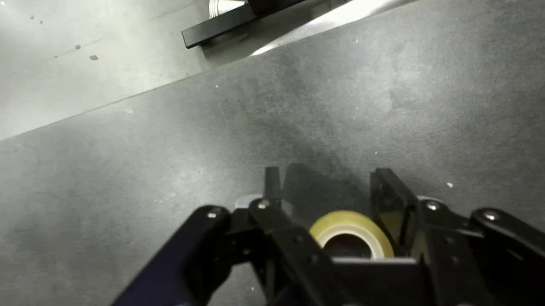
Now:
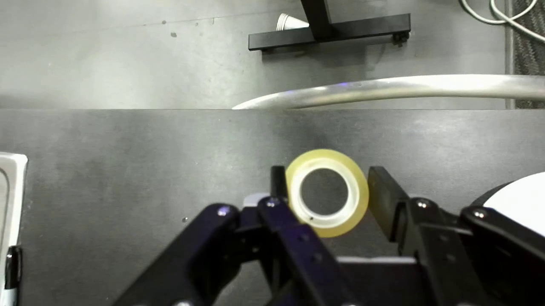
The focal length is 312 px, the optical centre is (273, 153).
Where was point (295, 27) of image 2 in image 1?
[230, 8]
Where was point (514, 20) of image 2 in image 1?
out of view
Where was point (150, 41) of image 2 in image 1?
[68, 72]
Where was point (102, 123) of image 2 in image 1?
[14, 160]
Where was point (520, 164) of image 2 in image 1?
out of view
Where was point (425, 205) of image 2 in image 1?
on the gripper
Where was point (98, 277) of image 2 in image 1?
out of view
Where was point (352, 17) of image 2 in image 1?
out of view
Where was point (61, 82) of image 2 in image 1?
out of view
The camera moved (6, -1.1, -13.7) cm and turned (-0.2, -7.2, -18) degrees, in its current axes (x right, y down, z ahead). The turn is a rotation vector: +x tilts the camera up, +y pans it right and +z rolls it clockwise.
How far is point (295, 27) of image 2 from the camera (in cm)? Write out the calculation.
Match in image 1: (230, 8)
Lens distortion: small
Corrected for the turn = (230, 8) rotated by (0.2, 7.2, 18) degrees = (316, 7)
Parallax in x = 316 - 295 = 21 px
Pixels from centre = 316 - 273 = 43 px
Depth = (focal length * move right - pixels from centre * move ahead) / parallax = (312 * 6 - 43 * (-13.7)) / 21 = (1872 - (-589.1)) / 21 = 2461.1 / 21 = 117.2 cm
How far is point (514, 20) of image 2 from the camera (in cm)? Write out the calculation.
Match in image 1: out of view, so can't triangulate
Estimated depth ≈ 103.6 cm
